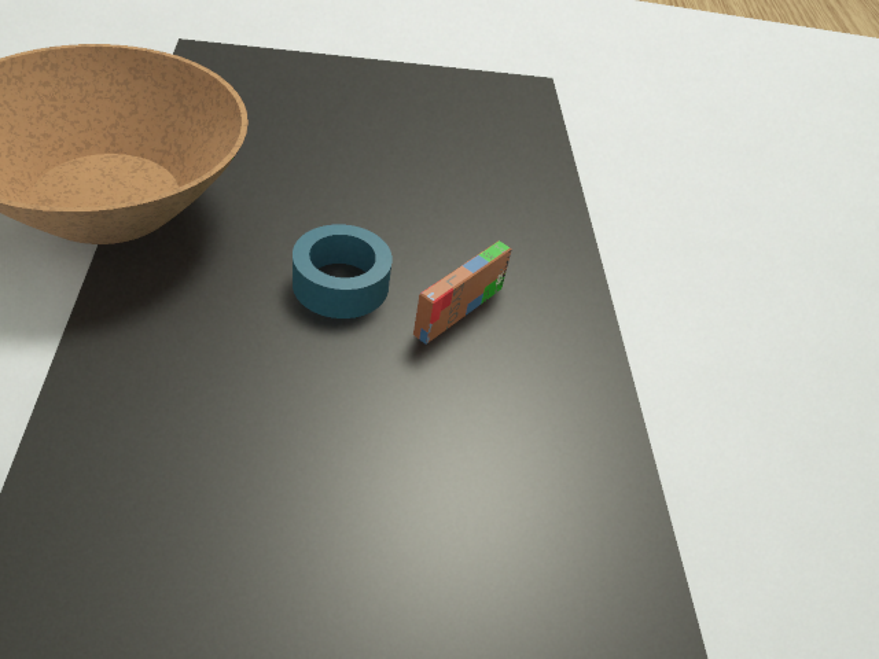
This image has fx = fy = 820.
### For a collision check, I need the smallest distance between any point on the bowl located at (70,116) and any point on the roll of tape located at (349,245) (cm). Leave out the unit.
4.7

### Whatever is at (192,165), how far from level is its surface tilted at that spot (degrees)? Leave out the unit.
49

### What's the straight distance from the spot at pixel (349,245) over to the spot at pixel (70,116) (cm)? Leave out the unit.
17.3

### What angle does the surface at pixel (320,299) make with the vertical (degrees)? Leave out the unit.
0

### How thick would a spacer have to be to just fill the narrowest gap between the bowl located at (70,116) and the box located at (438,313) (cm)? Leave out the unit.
10.9

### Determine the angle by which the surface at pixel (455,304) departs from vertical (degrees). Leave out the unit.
0

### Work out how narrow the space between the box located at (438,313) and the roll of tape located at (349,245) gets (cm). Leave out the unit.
2.4

